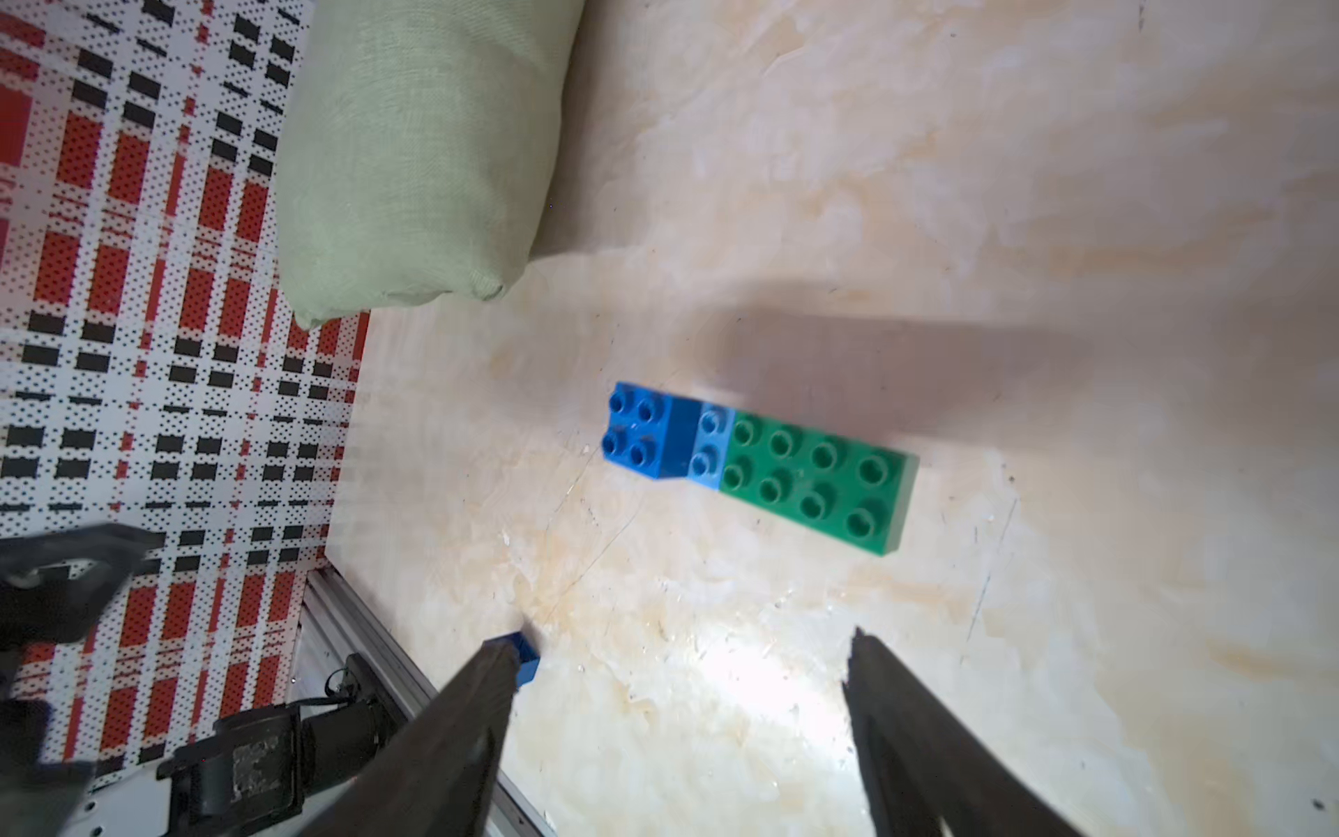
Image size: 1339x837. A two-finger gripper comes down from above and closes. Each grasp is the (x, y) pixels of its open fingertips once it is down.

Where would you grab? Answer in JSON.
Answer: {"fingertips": [[745, 528], [776, 389]]}

